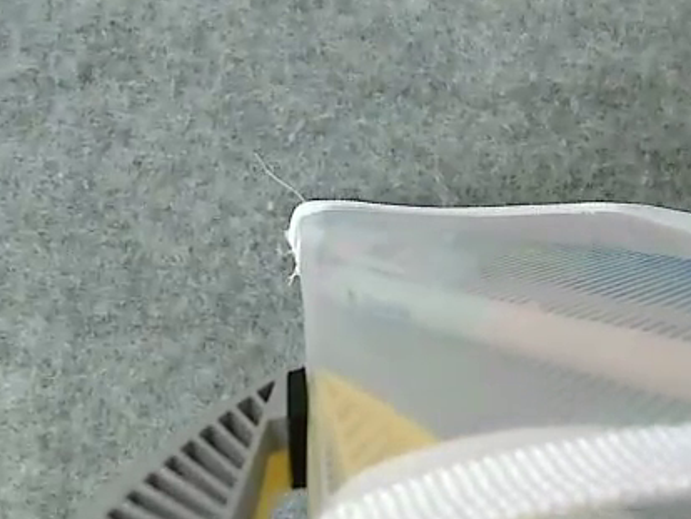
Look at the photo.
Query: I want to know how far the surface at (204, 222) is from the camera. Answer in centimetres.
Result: 27.6 centimetres
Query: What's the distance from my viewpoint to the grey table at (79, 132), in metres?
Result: 0.274 metres
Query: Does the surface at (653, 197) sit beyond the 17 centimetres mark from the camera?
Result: yes
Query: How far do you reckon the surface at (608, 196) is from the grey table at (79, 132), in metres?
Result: 0.197 metres
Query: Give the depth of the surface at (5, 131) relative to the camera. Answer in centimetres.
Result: 27.1 centimetres
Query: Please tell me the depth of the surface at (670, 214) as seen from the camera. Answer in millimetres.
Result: 288 millimetres
